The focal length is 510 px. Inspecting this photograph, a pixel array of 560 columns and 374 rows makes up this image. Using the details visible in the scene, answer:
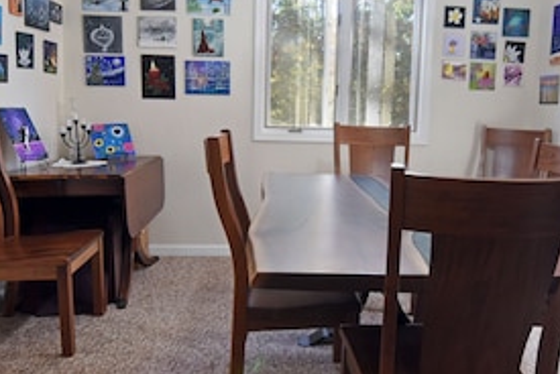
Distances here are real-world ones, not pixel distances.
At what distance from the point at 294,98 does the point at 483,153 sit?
140 cm

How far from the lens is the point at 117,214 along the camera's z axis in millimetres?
2743

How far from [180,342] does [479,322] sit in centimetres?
162

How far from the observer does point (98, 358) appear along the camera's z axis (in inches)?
86.8

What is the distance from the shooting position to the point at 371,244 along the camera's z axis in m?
1.35

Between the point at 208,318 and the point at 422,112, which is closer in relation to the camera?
the point at 208,318

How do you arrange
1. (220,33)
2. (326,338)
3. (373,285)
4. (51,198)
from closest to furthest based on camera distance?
(373,285) < (326,338) < (51,198) < (220,33)

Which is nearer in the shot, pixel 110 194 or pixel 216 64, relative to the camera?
pixel 110 194

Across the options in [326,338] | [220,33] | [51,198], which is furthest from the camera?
[220,33]

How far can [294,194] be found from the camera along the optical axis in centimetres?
210

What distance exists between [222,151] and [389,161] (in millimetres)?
1587

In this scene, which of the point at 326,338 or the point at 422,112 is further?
the point at 422,112

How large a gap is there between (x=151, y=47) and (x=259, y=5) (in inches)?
29.9

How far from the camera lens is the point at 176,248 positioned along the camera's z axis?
3606 millimetres

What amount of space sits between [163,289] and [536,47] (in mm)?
2916

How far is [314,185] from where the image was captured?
7.55 feet

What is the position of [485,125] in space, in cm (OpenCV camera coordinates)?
(148, -45, 346)

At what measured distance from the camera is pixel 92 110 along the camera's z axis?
3.45 metres

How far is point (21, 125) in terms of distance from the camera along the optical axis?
2817 mm

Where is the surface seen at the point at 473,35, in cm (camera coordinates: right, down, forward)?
(135, -106, 335)

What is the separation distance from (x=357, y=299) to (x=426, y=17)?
7.82 feet

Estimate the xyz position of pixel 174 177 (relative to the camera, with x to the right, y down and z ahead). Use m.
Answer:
(-0.70, -0.07, 3.52)

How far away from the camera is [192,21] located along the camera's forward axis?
3.33 m
